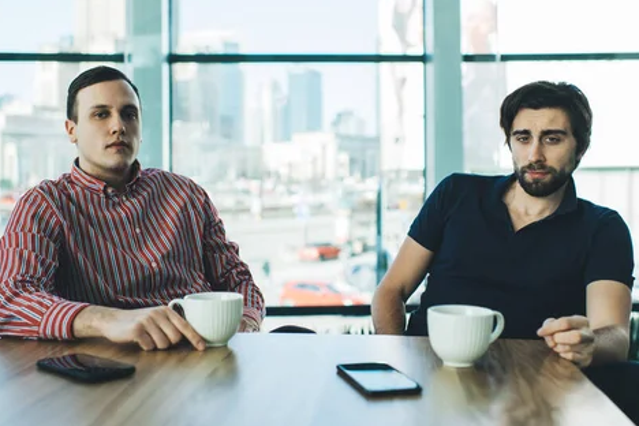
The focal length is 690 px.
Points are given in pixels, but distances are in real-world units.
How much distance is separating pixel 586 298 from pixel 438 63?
1.96 metres

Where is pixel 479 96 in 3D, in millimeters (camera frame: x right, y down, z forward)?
(813, -592, 3454)

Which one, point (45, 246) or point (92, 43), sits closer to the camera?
point (45, 246)

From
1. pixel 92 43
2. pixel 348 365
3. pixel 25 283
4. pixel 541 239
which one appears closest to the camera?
pixel 348 365

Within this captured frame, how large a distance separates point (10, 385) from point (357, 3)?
2.91 metres

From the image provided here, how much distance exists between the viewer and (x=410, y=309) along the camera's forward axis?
3.50 meters

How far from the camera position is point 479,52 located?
136 inches

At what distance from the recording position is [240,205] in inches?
141

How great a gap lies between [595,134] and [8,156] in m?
3.01

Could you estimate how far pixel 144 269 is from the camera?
174cm

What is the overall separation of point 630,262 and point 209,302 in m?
1.03

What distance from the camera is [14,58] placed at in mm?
3399

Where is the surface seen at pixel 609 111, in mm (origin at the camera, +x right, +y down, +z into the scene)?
(1524, -534, 3577)

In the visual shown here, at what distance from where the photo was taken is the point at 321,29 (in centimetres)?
349

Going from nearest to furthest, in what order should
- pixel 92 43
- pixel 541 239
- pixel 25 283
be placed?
pixel 25 283 < pixel 541 239 < pixel 92 43

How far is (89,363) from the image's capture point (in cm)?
109

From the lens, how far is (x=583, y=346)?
1182 millimetres

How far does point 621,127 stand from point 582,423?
309cm

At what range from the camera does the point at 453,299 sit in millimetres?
1801

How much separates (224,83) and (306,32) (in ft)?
1.64

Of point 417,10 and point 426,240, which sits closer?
point 426,240

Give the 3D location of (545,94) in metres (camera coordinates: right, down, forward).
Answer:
(0.61, -0.32, 1.83)
